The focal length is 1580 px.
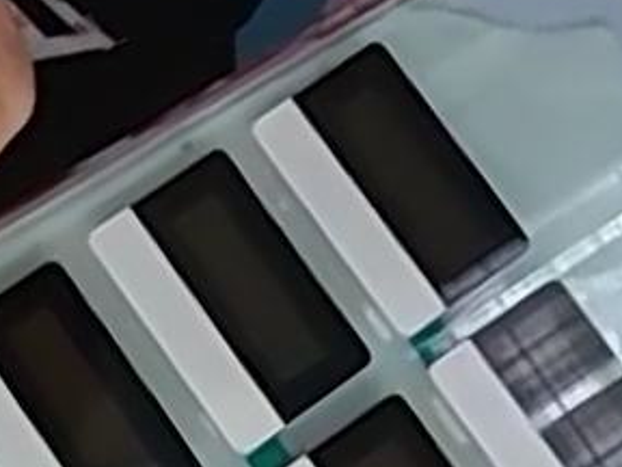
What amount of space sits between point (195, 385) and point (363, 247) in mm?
45

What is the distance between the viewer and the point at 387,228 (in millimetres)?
326

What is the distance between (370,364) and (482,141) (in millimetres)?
53

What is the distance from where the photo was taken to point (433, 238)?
0.326 metres

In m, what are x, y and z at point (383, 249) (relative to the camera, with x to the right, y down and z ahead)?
(0.015, 0.003, 0.325)

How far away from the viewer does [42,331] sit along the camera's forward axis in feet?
1.025

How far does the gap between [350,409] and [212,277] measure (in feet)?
0.126

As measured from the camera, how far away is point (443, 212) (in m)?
0.328

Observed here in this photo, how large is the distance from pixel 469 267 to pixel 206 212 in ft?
0.180

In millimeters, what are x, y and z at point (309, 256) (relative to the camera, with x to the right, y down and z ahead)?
(0, 5, 323)

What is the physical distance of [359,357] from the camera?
32.1cm

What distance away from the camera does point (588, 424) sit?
0.323 meters

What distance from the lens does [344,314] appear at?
12.69 inches

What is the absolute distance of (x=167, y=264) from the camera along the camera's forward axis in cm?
31.8

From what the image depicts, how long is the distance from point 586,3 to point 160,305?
0.117m

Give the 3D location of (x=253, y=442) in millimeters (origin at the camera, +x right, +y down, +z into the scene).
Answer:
(-11, 42, 315)

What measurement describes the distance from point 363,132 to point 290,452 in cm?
6.8

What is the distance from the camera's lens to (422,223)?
12.85 inches
